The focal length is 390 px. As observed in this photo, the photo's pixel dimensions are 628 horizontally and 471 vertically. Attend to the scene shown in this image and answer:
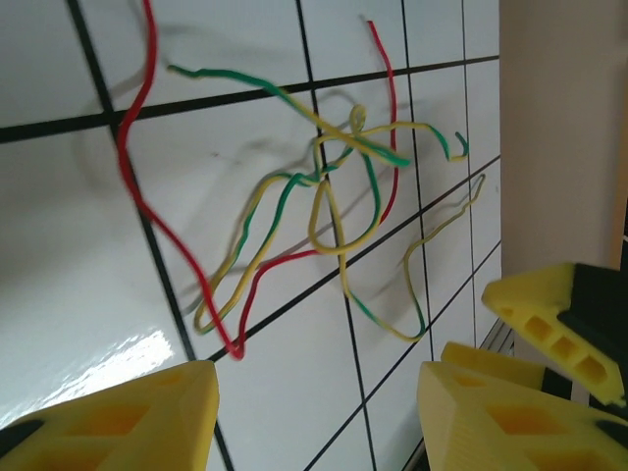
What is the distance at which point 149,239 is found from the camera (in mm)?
137

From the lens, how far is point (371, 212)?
0.790ft

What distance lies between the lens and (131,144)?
0.129m

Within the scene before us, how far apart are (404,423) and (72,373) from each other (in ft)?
0.860

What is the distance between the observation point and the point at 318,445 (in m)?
0.225

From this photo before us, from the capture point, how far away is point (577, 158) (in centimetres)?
42.3

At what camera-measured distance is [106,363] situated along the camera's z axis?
13.0 cm

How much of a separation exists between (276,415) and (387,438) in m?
0.134

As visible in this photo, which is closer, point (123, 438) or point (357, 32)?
point (123, 438)

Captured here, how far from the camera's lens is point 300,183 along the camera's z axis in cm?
19.1

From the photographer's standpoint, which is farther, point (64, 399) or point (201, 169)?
point (201, 169)

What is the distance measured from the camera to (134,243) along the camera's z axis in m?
0.133

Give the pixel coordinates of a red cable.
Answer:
(147,211)

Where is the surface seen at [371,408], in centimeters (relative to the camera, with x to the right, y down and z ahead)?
(4.1, 11.8, 26.7)

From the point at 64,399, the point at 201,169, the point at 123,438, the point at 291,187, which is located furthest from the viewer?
the point at 291,187

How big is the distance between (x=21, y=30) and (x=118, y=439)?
109 millimetres

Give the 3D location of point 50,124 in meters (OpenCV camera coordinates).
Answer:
(-0.076, -0.033, 0.111)

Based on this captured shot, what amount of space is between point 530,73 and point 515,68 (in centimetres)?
1.6
